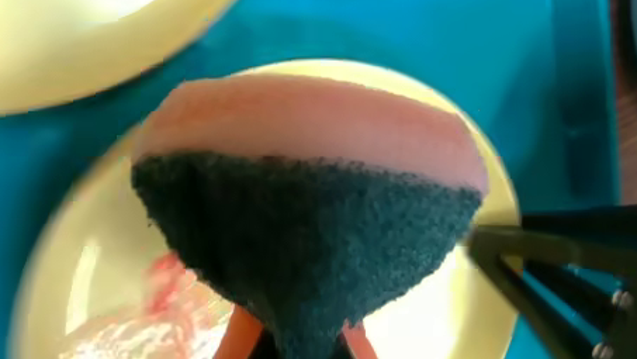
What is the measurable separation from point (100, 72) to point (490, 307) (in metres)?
0.18

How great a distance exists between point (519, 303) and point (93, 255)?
0.518 feet

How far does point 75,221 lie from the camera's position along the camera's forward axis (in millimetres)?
137

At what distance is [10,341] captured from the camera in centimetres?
14.5

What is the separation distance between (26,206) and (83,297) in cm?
3.5

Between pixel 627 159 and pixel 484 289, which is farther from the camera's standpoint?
pixel 627 159

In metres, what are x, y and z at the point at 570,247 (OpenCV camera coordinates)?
(0.087, 0.023, 0.161)

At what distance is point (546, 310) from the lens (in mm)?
174

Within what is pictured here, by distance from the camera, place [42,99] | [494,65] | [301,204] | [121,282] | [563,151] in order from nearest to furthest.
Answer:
1. [301,204]
2. [42,99]
3. [121,282]
4. [494,65]
5. [563,151]

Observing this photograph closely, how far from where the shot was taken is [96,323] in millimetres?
150

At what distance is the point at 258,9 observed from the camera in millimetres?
153

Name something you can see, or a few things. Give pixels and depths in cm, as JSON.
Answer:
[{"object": "sponge", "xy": [312, 241], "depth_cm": 6.1}]

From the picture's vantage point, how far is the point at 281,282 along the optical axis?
6.4 centimetres

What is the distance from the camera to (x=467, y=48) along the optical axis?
7.39 inches

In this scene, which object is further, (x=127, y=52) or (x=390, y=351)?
(x=390, y=351)

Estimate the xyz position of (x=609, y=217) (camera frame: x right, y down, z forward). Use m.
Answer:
(0.111, 0.015, 0.178)

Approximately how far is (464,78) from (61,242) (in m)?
0.16

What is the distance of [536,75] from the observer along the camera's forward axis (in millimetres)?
204
